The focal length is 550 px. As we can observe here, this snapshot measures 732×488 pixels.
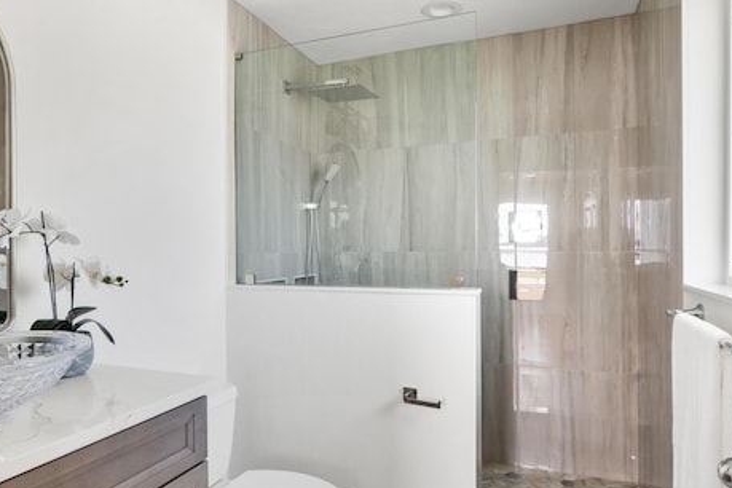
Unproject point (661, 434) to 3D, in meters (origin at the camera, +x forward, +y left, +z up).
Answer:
(2.20, -1.14, -0.74)

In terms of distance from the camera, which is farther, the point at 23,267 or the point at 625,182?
the point at 625,182

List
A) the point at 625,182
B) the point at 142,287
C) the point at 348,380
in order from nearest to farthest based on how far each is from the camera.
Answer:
the point at 142,287 < the point at 348,380 < the point at 625,182

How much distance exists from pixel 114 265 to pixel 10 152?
479 millimetres

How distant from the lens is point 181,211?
2.13 m

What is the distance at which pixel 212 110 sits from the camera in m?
2.37

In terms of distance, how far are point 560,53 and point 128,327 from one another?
98.8 inches

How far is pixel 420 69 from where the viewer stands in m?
2.39

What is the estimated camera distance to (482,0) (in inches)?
105

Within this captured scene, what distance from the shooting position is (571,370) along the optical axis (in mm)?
2944

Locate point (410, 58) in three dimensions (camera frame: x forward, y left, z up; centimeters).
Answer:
(240, -18, 78)

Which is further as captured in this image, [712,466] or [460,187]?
[460,187]

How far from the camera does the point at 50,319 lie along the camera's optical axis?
145 cm

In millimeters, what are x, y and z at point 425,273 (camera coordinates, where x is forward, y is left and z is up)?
(2332, -241, -126)

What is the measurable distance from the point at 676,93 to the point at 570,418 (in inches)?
67.2

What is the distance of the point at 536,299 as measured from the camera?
299 centimetres

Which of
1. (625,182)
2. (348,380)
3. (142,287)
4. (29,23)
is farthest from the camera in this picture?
(625,182)

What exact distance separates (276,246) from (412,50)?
103cm

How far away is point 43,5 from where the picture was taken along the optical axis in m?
1.56

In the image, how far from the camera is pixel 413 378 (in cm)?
217

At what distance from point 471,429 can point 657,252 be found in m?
1.03

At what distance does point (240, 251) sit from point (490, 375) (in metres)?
1.53

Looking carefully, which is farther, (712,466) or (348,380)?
(348,380)
